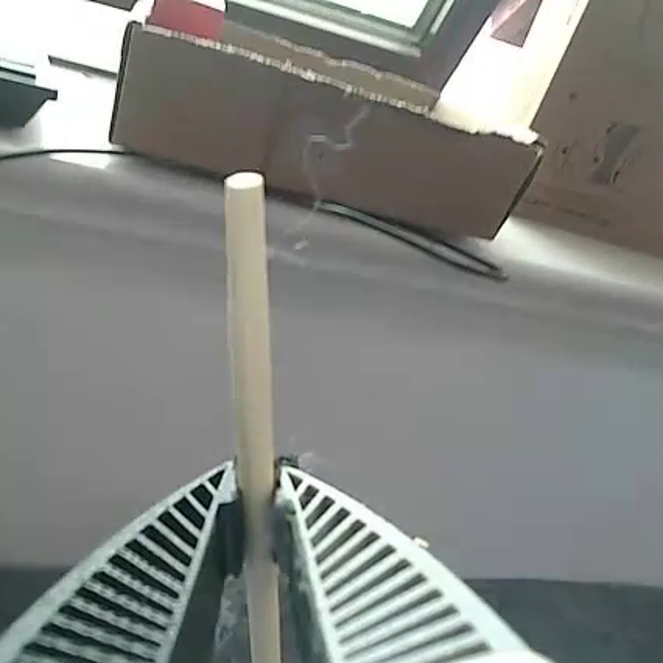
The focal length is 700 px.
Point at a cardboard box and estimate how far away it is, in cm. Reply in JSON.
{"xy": [346, 133], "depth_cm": 29.6}
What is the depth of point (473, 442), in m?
0.445
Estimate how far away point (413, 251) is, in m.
0.327
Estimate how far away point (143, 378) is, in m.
0.374
